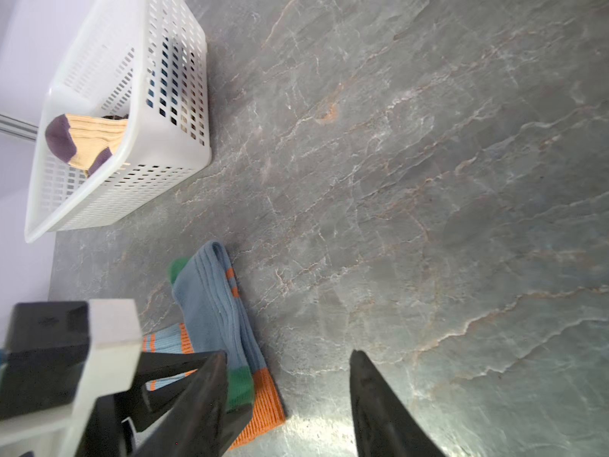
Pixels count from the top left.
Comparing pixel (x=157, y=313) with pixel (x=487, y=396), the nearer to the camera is pixel (x=487, y=396).
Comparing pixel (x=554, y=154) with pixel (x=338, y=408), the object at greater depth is pixel (x=338, y=408).
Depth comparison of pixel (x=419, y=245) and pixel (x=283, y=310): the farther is pixel (x=283, y=310).
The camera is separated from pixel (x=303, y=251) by 215 mm.
